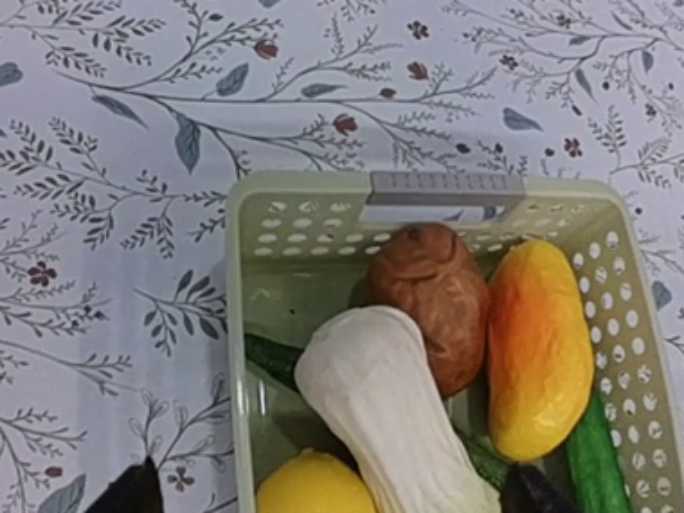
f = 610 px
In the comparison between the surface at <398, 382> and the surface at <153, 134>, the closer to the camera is the surface at <398, 382>.
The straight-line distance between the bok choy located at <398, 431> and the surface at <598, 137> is 301 millimeters.
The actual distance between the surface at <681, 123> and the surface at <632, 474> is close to 321 millimeters.
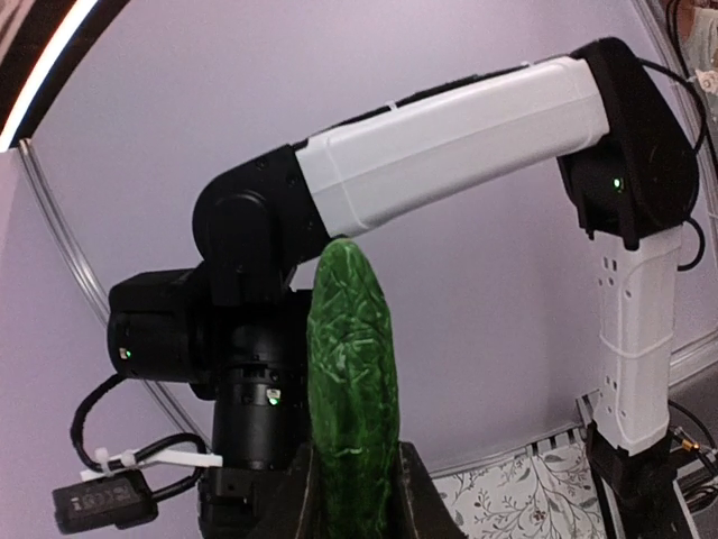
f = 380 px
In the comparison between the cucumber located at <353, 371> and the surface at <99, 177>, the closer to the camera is the cucumber located at <353, 371>.
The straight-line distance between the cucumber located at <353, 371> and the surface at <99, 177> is 715 millimeters.
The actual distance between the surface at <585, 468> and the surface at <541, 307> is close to 232 millimeters.
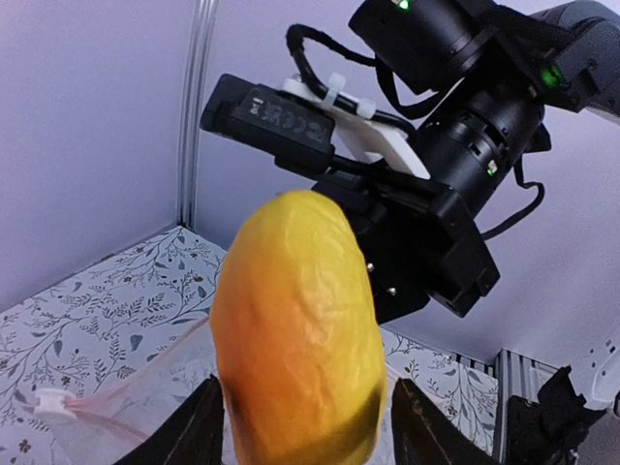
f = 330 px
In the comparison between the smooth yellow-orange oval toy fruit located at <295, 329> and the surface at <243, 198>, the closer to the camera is the smooth yellow-orange oval toy fruit located at <295, 329>.
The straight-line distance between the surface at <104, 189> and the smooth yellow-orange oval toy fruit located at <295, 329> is 566 millimeters.
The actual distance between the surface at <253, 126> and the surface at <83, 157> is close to 491 millimeters.
